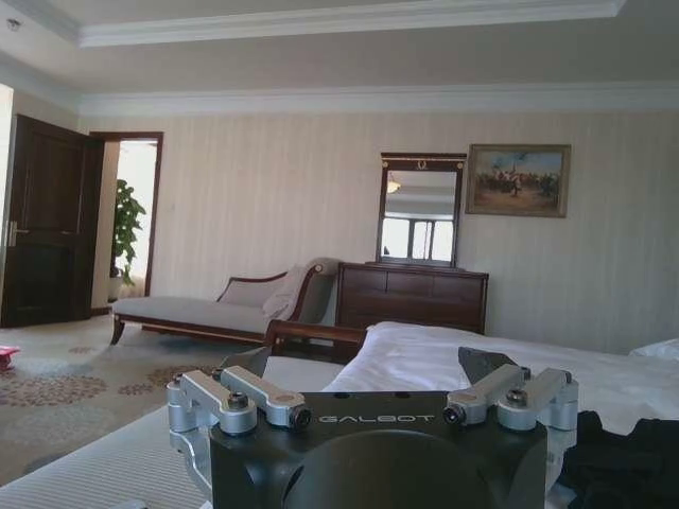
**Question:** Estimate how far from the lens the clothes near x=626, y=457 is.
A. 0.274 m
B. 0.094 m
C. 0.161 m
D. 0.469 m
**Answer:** D

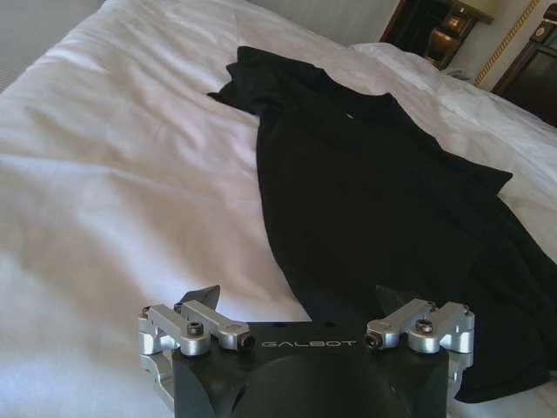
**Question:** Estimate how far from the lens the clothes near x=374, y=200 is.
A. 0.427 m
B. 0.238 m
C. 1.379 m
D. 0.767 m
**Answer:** A

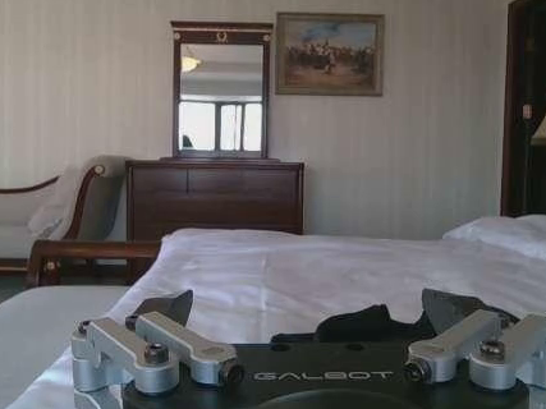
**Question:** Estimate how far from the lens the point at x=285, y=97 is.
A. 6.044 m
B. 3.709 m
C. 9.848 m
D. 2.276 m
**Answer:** B

